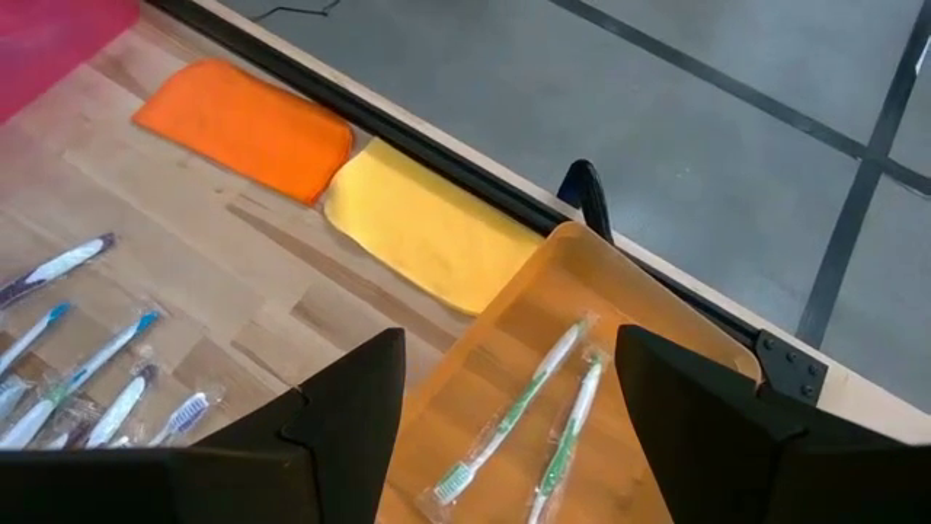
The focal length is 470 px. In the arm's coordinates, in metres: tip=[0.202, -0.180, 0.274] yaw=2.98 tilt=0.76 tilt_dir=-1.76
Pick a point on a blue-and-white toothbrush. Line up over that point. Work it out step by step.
Blue-and-white toothbrush: at (26, 427)
Going straight down, the gripper lands at: (480, 428)
Gap right in the image ≈ -0.332 m
Gap up in the image ≈ -0.002 m
Image right, in the arm's axes = (cos(yaw), sin(yaw)) = (cos(2.98), sin(2.98)) = (-0.987, 0.161)
Image up, in the arm's axes = (-sin(yaw), cos(yaw)) = (-0.161, -0.987)
Move = gap right × image right + gap up × image up = -0.332 × (-0.987, 0.161) + (-0.002) × (-0.161, -0.987) = (0.328, -0.051) m
New position = tip + move = (0.202, -0.180) + (0.328, -0.051) = (0.530, -0.231) m
Length of the move = √(0.328² + (-0.051)²) = 0.332 m
Lined up already (within 0.02 m)? 0.332 ≥ 0.02, so no
